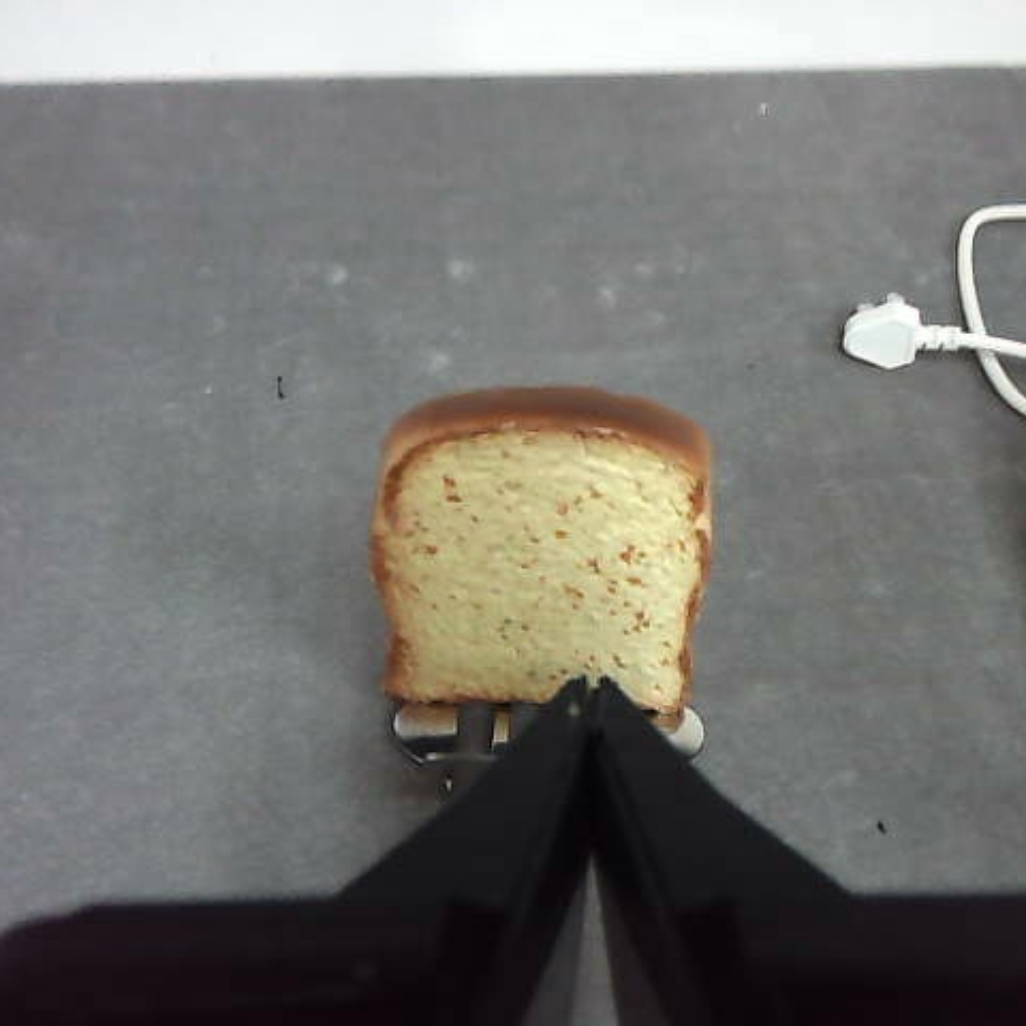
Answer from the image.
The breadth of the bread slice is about 10.6 centimeters.
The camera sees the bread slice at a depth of 30.4 centimeters.
